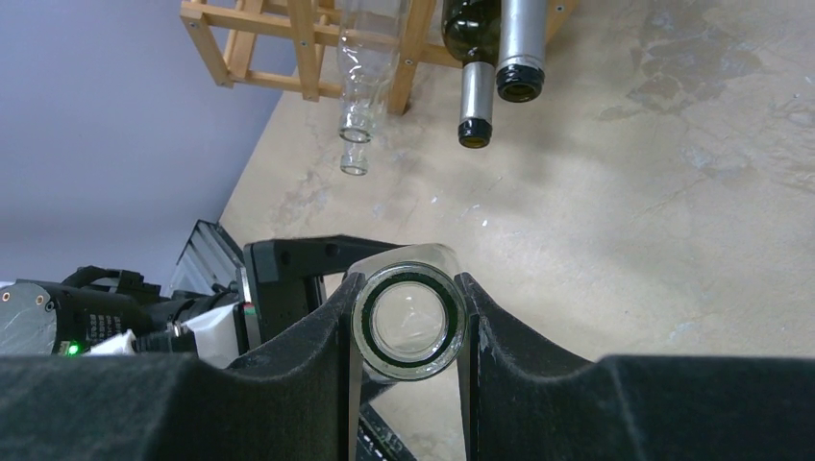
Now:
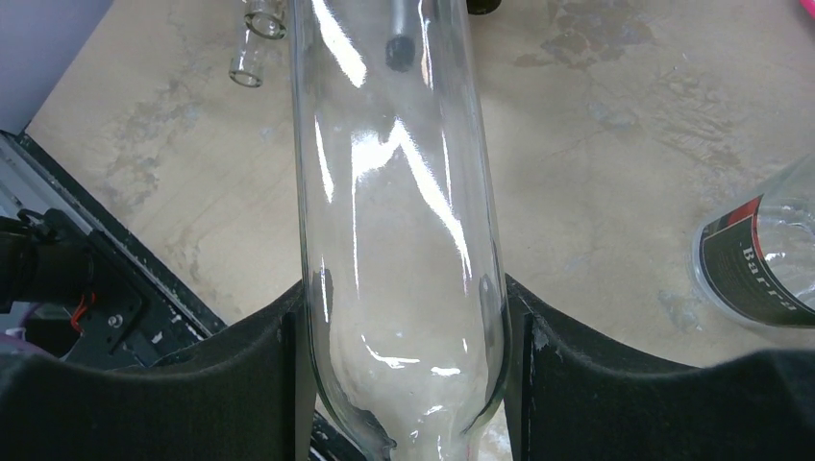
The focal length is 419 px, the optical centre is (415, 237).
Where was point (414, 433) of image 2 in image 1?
out of view
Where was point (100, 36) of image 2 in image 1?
[263, 142]
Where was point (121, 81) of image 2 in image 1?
[275, 176]
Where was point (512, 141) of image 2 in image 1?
[602, 199]
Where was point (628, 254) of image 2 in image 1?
[749, 320]
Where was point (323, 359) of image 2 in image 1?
moved
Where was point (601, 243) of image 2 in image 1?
[713, 307]
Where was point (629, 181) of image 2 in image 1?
[743, 234]
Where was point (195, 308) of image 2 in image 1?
hidden
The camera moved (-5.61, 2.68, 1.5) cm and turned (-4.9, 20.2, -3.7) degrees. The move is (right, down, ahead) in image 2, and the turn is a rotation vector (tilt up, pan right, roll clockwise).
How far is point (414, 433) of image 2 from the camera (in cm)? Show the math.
In image 1: out of view, so can't triangulate
Estimated depth ≈ 10.2 cm
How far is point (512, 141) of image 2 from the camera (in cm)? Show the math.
In image 1: (602, 199)
Lens distortion: small
Without the rotation = (602, 199) rotated by (4.9, -20.2, 3.7) degrees = (447, 174)
Shift in x = 447 - 512 = -65 px
Pixels from centre = 447 - 415 = 32 px
Depth = (focal length * move right - pixels from centre * move ahead) / shift = (419 * (-5.61) - 32 * 1.5) / (-65) = (-2350.59 - 48) / (-65) = -2398.59 / (-65) = 36.9 cm
